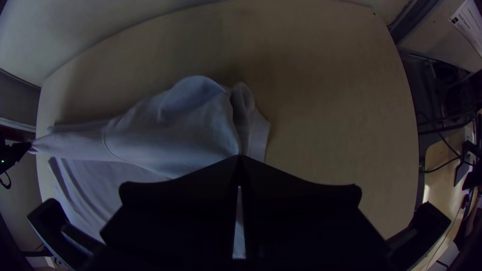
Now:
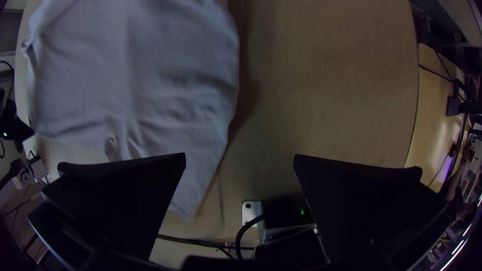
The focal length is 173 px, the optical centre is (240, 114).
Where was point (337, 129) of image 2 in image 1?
out of view
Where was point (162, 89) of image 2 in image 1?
out of view
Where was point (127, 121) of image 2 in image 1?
out of view
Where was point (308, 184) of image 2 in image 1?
on the gripper
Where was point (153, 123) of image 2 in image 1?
out of view
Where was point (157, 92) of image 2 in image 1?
out of view
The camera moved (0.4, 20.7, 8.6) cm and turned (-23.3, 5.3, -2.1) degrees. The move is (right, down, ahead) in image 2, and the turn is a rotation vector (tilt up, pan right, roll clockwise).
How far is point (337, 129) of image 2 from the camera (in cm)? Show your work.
Same point in image 1: out of view, so can't triangulate
Depth by eye ≈ 19.4 cm
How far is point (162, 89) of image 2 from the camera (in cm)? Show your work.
Same point in image 1: out of view, so can't triangulate
Depth by eye ≈ 17.9 cm
